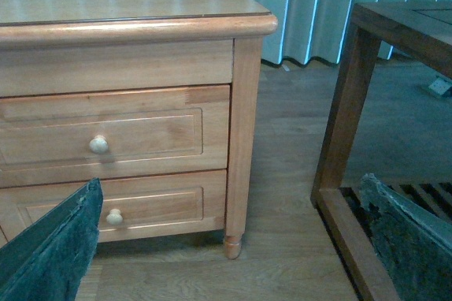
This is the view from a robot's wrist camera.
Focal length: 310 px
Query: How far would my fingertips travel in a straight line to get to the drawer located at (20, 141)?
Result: Approximately 40.9 centimetres.
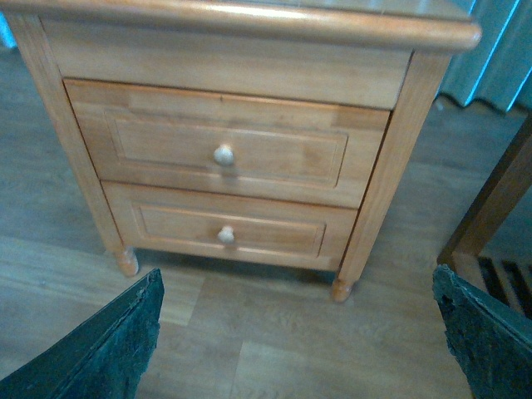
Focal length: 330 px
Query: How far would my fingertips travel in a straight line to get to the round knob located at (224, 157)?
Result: Approximately 31.8 centimetres.
